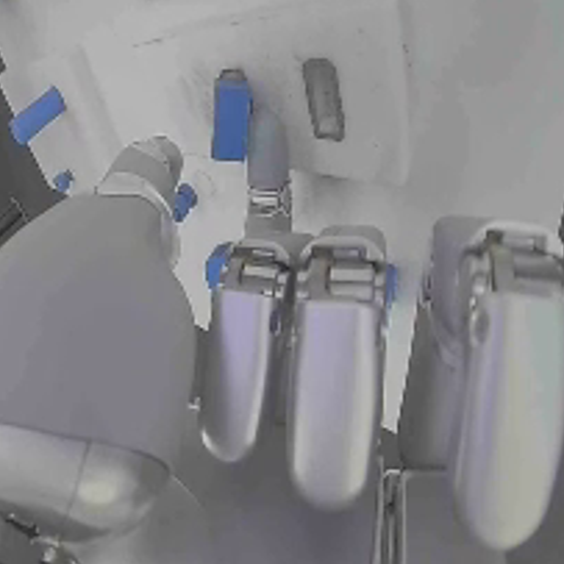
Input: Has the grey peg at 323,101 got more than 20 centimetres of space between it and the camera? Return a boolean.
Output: False
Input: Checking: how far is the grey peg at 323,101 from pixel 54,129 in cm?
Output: Approx. 22.4 centimetres
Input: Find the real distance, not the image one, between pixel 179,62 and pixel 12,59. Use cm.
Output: Approx. 22.0 centimetres
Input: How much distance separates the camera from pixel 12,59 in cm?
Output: Approx. 23.4 centimetres
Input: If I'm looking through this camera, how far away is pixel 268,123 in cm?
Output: Approx. 12.8 centimetres
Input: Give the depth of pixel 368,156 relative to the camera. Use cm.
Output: Approx. 12.6 centimetres
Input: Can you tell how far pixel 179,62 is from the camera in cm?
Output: Approx. 13.9 centimetres
